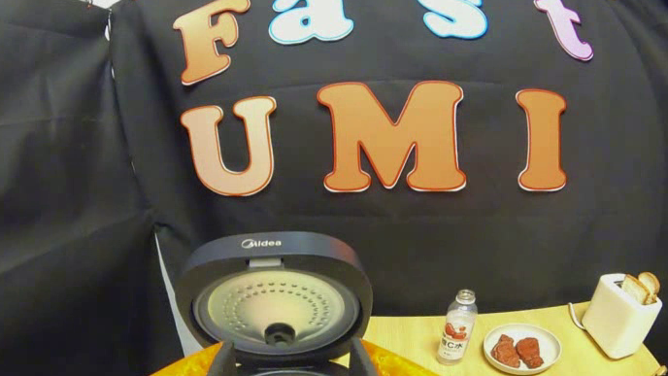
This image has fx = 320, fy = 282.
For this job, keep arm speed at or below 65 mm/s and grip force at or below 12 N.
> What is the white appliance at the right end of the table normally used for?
It is a toaster, normally used for toasting slices of bread.
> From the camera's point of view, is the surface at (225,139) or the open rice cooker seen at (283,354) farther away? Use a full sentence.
Of the open rice cooker seen at (283,354) and the surface at (225,139), the one farther from the camera is the surface at (225,139).
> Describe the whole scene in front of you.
A dark appliance with its round lid raised stands in front of you, beside a light wooden table. On the table are a small bottle, a white plate with two brown food pieces, and a white toaster with bread in it. Behind them hangs a black cloth with large colourful letters spelling 'Fast UMI'.
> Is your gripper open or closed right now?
My gripper looks open, with a wide gap between its two sides.
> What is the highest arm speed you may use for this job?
The highest arm speed I may use is 65 mm/s.
